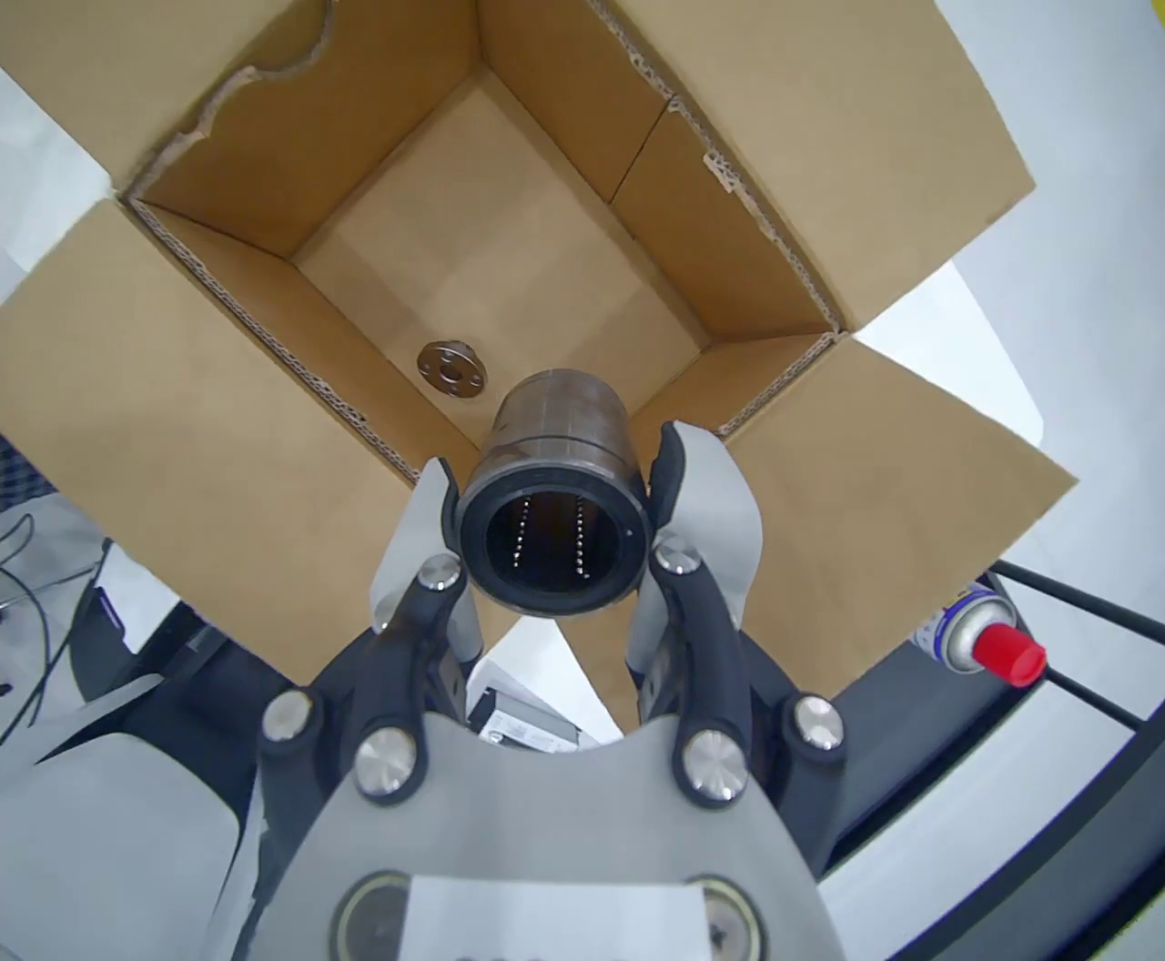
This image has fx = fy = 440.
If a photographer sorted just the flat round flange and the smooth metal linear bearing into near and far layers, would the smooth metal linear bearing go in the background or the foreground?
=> the foreground
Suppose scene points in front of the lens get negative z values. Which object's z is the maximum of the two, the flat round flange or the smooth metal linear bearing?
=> the smooth metal linear bearing
